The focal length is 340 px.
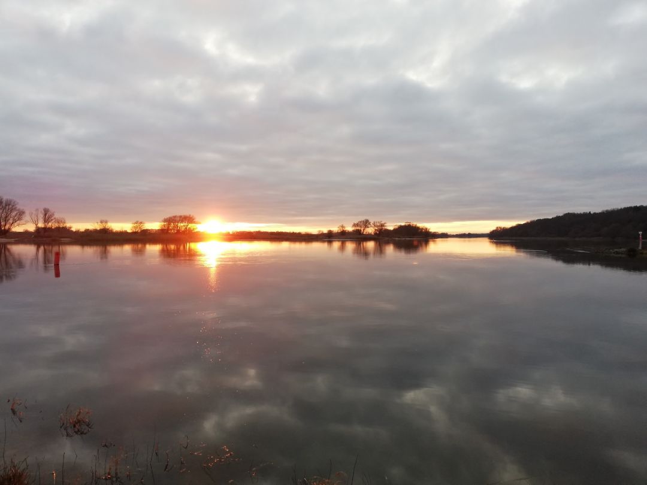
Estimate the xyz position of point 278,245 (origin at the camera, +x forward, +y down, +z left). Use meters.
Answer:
(75.56, 0.60, 9.90)

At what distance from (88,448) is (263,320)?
6.96 meters

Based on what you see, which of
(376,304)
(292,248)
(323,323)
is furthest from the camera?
(292,248)

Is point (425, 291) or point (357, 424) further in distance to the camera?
point (425, 291)

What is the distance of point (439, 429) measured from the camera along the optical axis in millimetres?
5426

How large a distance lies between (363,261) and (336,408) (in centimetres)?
2815

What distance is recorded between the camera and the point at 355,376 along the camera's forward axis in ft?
24.0

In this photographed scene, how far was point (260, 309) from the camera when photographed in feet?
43.6

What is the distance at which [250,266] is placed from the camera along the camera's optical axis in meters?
29.2

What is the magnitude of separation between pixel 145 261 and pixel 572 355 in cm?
3471

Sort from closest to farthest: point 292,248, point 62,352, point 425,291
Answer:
1. point 62,352
2. point 425,291
3. point 292,248

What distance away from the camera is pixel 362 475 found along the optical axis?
4.45m

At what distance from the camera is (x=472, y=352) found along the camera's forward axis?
28.6 ft

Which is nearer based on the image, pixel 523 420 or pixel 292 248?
pixel 523 420

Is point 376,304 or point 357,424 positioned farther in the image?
point 376,304

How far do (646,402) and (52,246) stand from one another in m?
84.5

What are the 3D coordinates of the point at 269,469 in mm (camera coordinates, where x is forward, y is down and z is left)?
(4527, 3021, 712)

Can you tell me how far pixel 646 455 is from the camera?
4832 millimetres

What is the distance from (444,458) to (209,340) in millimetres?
6902

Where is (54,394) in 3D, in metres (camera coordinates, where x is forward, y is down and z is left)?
(6.49, 2.90, 5.12)

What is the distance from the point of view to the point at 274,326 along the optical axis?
436 inches

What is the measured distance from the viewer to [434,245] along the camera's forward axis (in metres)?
75.1

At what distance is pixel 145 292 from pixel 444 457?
53.1 ft
